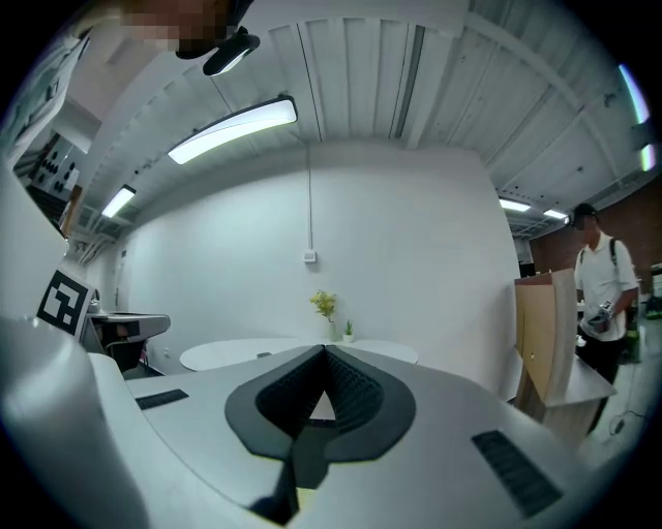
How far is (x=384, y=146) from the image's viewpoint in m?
1.321

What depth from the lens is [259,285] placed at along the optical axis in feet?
3.869

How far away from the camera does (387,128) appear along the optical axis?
1.241 meters

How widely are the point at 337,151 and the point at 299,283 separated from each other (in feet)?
4.401

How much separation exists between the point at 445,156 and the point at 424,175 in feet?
1.606

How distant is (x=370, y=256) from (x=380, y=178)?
0.742 meters

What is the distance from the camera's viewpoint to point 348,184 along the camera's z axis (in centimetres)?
125.9

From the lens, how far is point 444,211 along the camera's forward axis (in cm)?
111.2

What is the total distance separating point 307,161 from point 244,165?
2.529 ft

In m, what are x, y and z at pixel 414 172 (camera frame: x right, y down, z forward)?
(0.821, -0.888, 1.220)

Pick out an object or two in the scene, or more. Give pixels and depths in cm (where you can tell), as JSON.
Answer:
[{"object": "small plant", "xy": [324, 305], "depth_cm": 96.6}, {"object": "person", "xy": [600, 279]}]

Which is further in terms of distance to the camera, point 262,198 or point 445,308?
point 262,198

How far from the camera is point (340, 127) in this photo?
1.267 meters

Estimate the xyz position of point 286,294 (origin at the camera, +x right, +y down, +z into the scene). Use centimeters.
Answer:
(-30.3, 21.2, 113.7)

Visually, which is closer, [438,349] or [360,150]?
[438,349]

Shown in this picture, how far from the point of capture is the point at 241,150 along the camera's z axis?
1.392 meters

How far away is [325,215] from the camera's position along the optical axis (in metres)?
1.223

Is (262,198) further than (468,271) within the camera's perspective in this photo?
Yes
